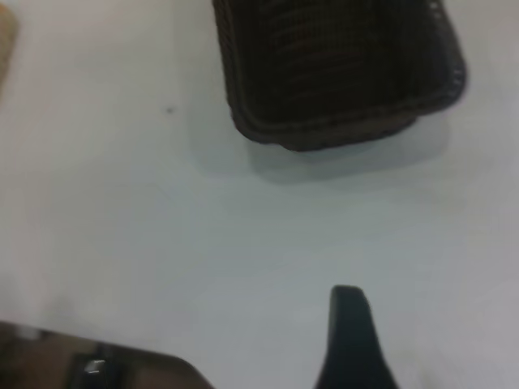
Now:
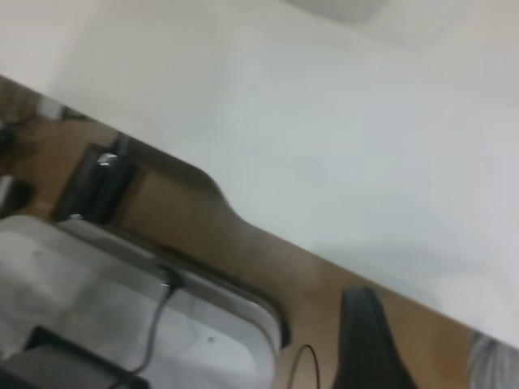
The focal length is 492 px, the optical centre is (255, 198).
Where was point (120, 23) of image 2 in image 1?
[78, 237]
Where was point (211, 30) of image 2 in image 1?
[160, 223]
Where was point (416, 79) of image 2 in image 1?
[346, 222]
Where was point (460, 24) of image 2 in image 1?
[368, 170]
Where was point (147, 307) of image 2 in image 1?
out of view
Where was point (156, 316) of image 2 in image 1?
out of view
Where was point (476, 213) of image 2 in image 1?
[439, 330]
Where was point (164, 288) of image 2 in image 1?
out of view
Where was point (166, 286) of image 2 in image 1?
out of view
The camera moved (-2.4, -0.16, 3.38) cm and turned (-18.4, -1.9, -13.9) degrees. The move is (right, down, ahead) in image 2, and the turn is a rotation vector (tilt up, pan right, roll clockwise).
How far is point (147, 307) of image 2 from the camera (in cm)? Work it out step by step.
Same point in image 1: out of view, so can't triangulate
Estimated depth ≈ 74.0 cm
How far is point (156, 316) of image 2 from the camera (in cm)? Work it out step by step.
Same point in image 1: out of view, so can't triangulate
Estimated depth ≈ 73.7 cm
